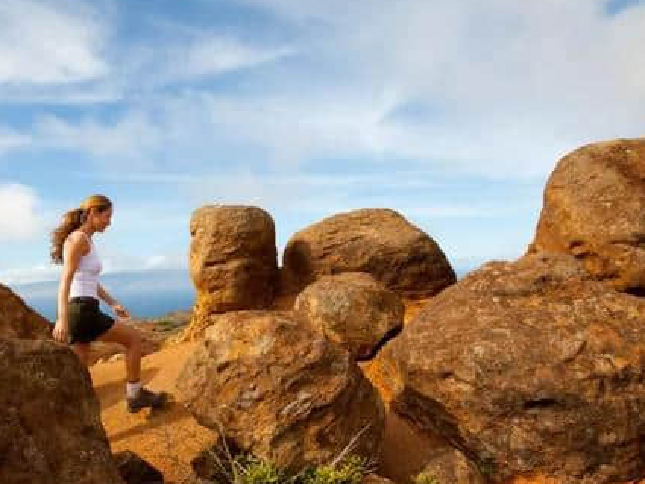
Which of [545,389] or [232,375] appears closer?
[232,375]

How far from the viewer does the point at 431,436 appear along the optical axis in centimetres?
729

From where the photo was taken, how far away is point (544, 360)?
265 inches

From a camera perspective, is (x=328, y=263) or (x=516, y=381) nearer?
(x=516, y=381)

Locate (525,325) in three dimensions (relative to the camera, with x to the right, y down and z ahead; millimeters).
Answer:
(2722, 1142, 7132)

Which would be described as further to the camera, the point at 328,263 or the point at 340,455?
the point at 328,263

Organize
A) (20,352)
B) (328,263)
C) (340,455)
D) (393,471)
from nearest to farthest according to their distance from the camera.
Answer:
(20,352) < (340,455) < (393,471) < (328,263)

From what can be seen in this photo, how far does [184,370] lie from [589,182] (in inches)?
340

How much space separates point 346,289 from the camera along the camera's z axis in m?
10.2

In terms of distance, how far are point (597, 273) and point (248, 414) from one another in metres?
7.87

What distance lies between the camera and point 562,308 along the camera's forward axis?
7385 mm

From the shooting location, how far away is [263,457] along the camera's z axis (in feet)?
16.4

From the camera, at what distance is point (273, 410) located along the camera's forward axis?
517cm

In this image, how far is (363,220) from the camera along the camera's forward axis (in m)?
15.2

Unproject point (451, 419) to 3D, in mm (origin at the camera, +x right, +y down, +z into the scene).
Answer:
(1719, 2401, 6956)

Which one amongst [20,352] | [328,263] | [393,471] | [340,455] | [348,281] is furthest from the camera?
[328,263]

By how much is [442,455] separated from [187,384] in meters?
3.11

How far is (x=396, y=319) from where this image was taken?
1023 cm

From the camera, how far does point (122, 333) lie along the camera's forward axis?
7.01m

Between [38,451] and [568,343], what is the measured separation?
6.21m

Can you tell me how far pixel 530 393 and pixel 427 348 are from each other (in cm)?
141

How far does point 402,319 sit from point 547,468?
4247 millimetres

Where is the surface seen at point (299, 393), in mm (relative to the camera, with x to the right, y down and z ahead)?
(-246, 1598, 5283)
